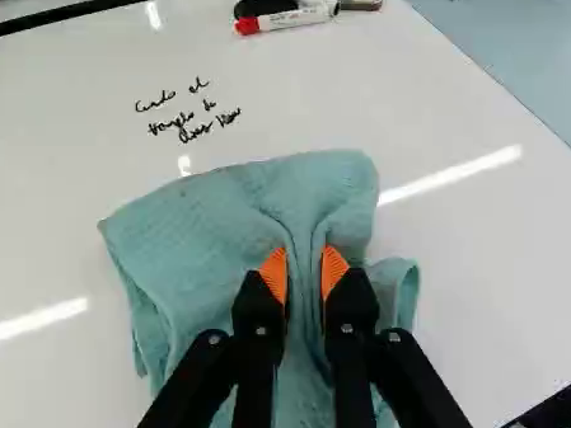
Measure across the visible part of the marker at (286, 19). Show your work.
True span ~ 12.3 cm
Edges: (234, 27), (328, 13)
Span in the image = sqrt((328 - 234)**2 + (27 - 13)**2) = 95 px
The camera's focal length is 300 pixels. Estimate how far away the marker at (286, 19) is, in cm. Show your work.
Depth = focal length * true span / span in the image = 300 * 12.3 / 95 = 38.8 cm
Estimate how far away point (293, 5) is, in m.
0.417
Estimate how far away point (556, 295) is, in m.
0.221
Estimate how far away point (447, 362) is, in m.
0.198
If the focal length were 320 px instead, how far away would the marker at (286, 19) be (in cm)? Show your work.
Depth = focal length * true span / span in the image = 320 * 12.3 / 95 = 41.4 cm
